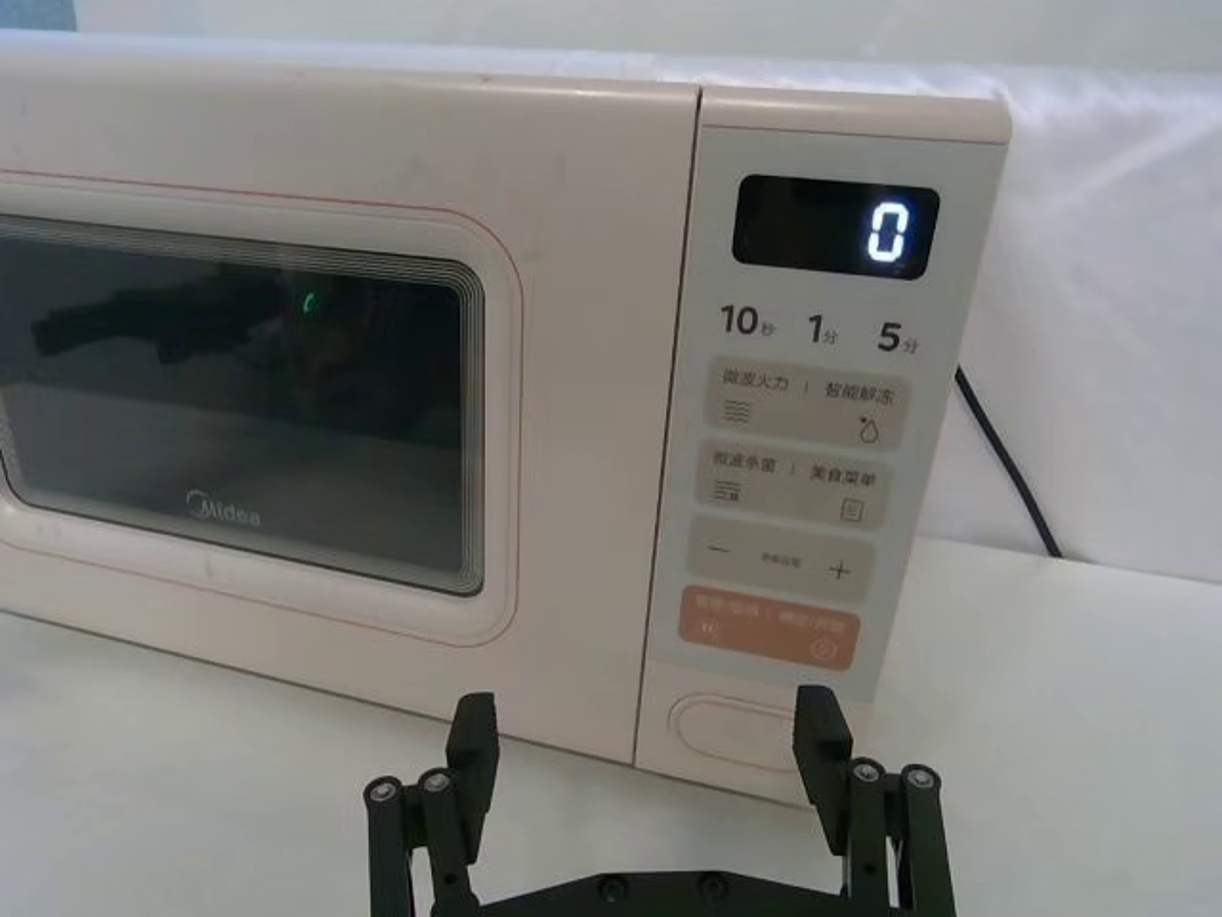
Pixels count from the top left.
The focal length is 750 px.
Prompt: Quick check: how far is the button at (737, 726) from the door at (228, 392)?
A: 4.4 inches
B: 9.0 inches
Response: B

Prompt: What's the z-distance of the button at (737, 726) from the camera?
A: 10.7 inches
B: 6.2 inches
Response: A

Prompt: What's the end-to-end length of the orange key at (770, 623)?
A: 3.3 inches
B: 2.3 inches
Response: B

